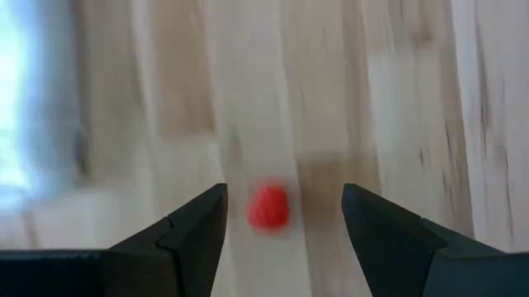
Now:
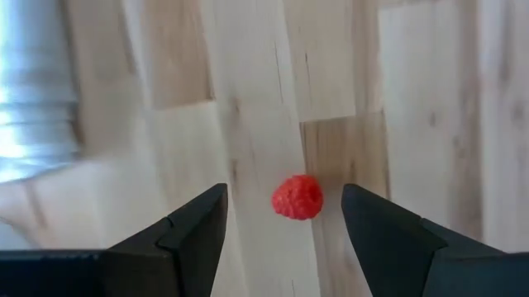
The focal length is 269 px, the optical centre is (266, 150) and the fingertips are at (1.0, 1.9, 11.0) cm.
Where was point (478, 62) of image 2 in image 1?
[459, 105]
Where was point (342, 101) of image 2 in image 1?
[336, 138]
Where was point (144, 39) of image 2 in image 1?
[154, 77]
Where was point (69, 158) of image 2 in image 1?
[70, 187]
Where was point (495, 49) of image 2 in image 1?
[473, 94]
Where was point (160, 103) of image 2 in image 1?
[165, 134]
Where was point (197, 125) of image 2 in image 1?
[198, 157]
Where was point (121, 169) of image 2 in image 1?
[120, 197]
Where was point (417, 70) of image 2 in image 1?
[404, 112]
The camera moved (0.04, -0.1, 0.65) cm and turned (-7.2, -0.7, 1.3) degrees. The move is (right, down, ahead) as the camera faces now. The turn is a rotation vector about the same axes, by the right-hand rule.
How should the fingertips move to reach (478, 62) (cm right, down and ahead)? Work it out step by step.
Match in image 1: (459, 105)
Lens distortion: small
Without the rotation = (459, 105) rotated by (7.2, 0.7, -1.3) degrees = (469, 64)
Shift in x = 469 − 478 = -9 px, too small to triangulate
Depth by eye ≈ 12.6 cm
Right of the camera ≈ 10.1 cm
Down from the camera ≈ -4.2 cm
Offset = (right, down, depth) − fingertips = (10.1, -4.2, 12.6) − (1.0, 1.9, 11.0) = (9.1, -6.1, 1.6) cm
Is that point where the fingertips would close? no
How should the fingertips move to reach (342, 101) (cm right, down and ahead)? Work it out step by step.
Match in image 1: (336, 138)
Lens distortion: small
Without the rotation = (336, 138) rotated by (7.2, 0.7, -1.3) degrees = (340, 102)
Shift in x = 340 − 342 = -2 px, too small to triangulate
Depth by eye ≈ 13.8 cm
Right of the camera = (x − centre x) × depth ÷ focal length = (342 − 266) × 13.8 ÷ 269 = 3.9 cm
Down from the camera = (y − centre y) × depth ÷ focal length = (101 − 150) × 13.8 ÷ 269 = -2.5 cm
Offset = (right, down, depth) − fingertips = (3.9, -2.5, 13.8) − (1.0, 1.9, 11.0) = (2.9, -4.4, 2.8) cm
Is that point where the fingertips would close? no
